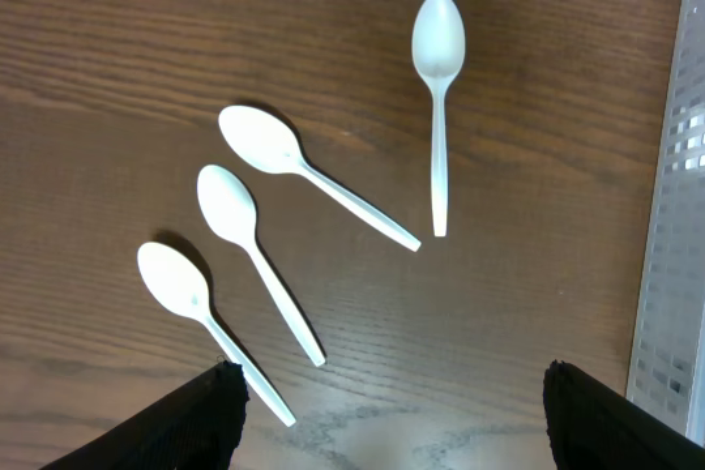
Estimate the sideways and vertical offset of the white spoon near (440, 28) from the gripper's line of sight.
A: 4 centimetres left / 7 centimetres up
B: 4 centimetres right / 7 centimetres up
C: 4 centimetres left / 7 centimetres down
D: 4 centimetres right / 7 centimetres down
B
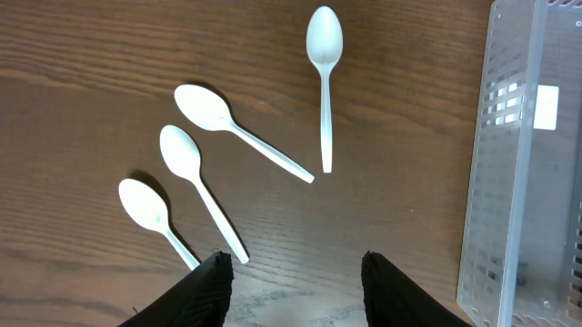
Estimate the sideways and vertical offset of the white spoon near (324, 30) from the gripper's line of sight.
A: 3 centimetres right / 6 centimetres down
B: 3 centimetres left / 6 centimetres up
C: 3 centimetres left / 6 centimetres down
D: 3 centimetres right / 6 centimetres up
D
